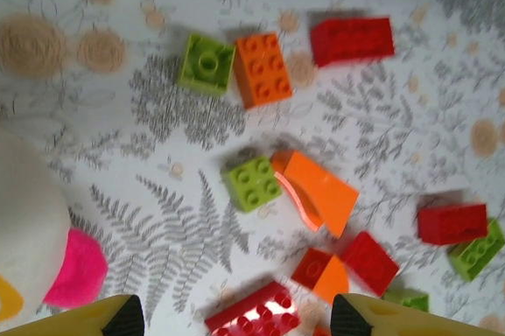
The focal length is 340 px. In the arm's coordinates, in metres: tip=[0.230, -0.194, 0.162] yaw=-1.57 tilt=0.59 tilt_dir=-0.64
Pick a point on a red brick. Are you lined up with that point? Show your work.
Red brick: at (254, 323)
Spot straight below the gripper: (154, 238)
Gap right in the picture ~ 0.065 m
Gap up in the picture ~ -0.061 m
Picture right, in the arm's axes = (cos(yaw), sin(yaw)) = (cos(-1.57), sin(-1.57)) = (0.001, -1.000)
Picture up, in the arm's axes = (-sin(yaw), cos(yaw)) = (1.000, 0.001)
Move = gap right * picture right + gap up * picture up = 0.065 * (0.001, -1.000) + (-0.061) * (1.000, 0.001) = (-0.061, -0.065) m
New position = tip + move = (0.230, -0.194) + (-0.061, -0.065) = (0.169, -0.259) m
Length of the move = sqrt((-0.061)**2 + (-0.065)**2) = 0.089 m
Lined up (within 0.02 m)? 0.089 >= 0.02, so no
